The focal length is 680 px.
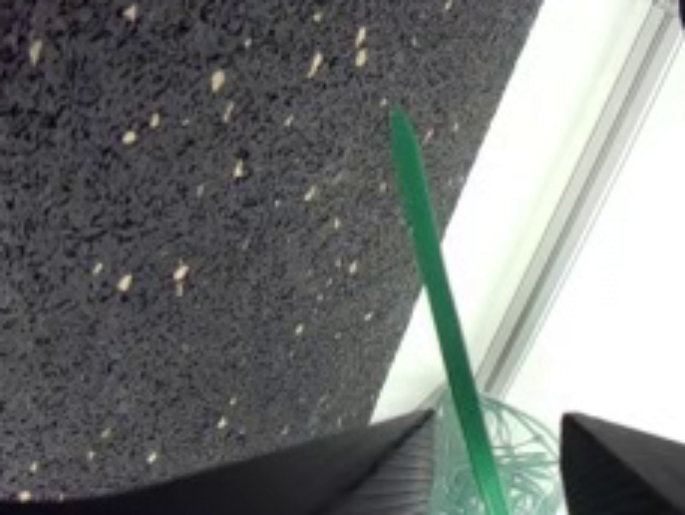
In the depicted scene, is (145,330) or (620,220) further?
(620,220)

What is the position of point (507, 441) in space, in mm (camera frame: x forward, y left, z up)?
(588, -144, -168)

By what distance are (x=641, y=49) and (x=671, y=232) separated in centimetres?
20.1

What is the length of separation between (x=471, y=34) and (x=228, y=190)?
132mm

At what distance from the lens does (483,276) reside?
56.3cm

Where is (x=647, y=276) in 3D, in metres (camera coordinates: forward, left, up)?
(0.689, -0.331, -0.022)

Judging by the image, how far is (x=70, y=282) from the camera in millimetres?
157

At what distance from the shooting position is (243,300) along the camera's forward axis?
230mm

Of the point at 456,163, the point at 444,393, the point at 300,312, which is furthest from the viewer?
the point at 444,393

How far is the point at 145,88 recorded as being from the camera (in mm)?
145

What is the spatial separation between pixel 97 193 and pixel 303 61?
0.071 metres

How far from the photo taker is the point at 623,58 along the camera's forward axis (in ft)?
1.931

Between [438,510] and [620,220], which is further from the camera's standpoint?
[620,220]

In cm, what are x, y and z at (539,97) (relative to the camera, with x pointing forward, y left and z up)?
(43.0, -12.8, 10.7)

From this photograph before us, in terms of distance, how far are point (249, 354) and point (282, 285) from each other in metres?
0.030

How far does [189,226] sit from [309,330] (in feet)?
0.375

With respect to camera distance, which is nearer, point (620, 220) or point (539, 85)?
point (539, 85)

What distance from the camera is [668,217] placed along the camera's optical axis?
0.658 meters

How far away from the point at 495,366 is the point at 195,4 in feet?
2.302

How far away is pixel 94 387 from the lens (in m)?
0.183

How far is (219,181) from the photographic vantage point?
0.609 ft

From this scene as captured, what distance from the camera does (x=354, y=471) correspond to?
70 millimetres

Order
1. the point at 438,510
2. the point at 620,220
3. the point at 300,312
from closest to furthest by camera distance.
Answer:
the point at 300,312 < the point at 438,510 < the point at 620,220
